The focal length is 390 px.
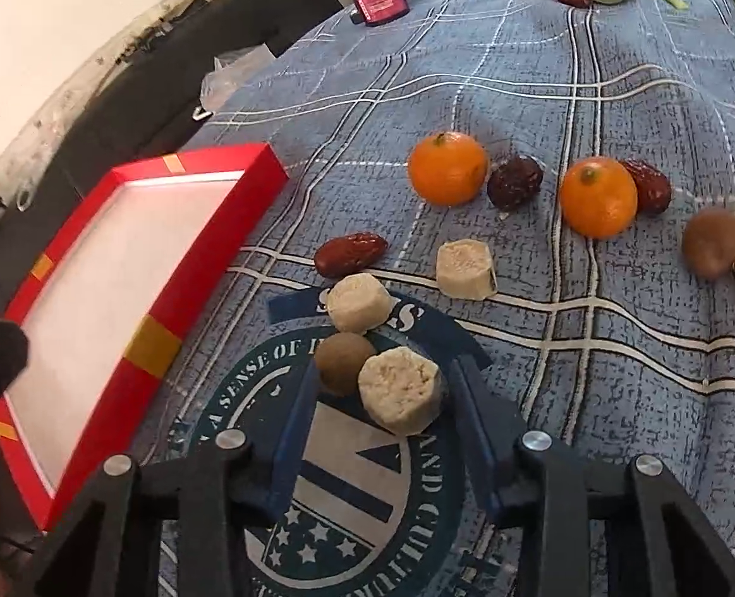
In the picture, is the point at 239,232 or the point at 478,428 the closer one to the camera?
the point at 478,428

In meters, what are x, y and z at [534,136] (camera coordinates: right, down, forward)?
(0.084, -0.081, 0.171)

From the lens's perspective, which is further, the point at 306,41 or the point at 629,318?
the point at 306,41

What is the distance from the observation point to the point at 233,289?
0.199 meters

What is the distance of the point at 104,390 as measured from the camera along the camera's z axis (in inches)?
5.91

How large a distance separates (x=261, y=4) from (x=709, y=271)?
1359mm

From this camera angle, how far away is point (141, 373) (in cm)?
16.9

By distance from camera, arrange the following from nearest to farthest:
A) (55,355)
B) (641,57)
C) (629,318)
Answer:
(629,318), (641,57), (55,355)

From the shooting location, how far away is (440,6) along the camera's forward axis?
33.5cm

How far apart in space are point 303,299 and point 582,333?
119 mm

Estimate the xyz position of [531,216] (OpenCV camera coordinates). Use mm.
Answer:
(67, -33, 148)

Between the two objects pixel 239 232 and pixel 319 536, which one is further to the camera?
pixel 239 232

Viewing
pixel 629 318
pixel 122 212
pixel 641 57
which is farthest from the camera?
pixel 122 212

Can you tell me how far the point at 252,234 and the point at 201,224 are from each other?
5.4cm

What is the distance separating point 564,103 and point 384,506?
0.215m

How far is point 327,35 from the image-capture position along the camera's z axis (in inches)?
15.33

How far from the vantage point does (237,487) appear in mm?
69

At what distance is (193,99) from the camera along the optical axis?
95.1cm

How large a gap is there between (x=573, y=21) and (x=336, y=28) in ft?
0.993

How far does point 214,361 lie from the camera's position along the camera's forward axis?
0.583 feet

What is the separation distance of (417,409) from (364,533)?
48 mm

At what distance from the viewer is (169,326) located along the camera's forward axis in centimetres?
18.2

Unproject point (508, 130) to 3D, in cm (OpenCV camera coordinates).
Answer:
(7.2, -8.6, 17.7)
